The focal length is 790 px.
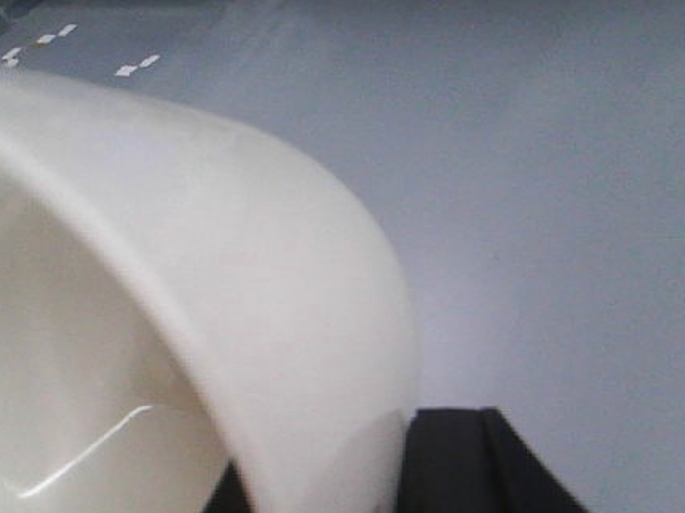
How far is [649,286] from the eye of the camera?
131.1cm

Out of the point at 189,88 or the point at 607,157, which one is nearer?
the point at 607,157

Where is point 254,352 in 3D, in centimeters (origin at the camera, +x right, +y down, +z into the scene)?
(-1.0, 1.1, 9.4)

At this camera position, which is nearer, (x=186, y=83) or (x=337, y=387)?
(x=337, y=387)

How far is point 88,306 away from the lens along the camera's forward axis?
16.5cm

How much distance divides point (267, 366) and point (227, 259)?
0.048ft

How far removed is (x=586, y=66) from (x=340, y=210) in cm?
176.0

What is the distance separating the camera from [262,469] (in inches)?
3.42

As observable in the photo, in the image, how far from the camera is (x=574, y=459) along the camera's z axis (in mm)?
1155

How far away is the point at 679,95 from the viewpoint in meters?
1.60

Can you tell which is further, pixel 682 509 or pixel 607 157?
pixel 607 157

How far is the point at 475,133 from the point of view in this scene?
1716mm

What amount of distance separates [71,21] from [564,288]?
2133 millimetres

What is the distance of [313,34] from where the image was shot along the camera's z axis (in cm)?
222.4

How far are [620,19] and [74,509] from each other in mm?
1902

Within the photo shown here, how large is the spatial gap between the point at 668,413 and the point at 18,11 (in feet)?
9.02

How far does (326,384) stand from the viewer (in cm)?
10.2

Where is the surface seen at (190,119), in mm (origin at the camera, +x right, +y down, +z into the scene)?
(-25, -23, 132)

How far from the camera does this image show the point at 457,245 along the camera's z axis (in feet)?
4.95

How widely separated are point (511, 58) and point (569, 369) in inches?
35.18

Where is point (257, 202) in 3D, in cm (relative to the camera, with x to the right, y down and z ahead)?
(-1.2, -0.8, 11.2)

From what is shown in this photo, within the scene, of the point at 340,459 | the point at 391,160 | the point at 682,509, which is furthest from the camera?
the point at 391,160

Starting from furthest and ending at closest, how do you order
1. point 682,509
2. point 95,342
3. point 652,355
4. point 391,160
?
point 391,160 → point 652,355 → point 682,509 → point 95,342
